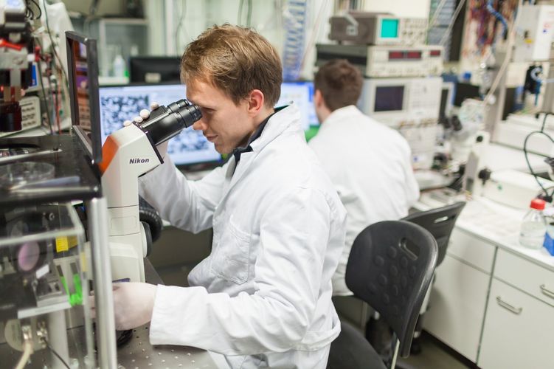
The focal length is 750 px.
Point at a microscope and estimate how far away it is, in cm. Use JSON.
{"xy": [124, 182], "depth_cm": 145.7}
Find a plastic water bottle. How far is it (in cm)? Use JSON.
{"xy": [533, 226], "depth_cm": 247.6}
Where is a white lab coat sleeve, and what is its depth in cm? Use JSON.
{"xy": [272, 283], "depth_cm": 150.2}
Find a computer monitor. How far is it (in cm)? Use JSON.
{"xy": [85, 93], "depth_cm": 139.0}
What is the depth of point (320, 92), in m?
2.816
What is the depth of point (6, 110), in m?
1.977
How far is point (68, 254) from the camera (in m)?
1.352
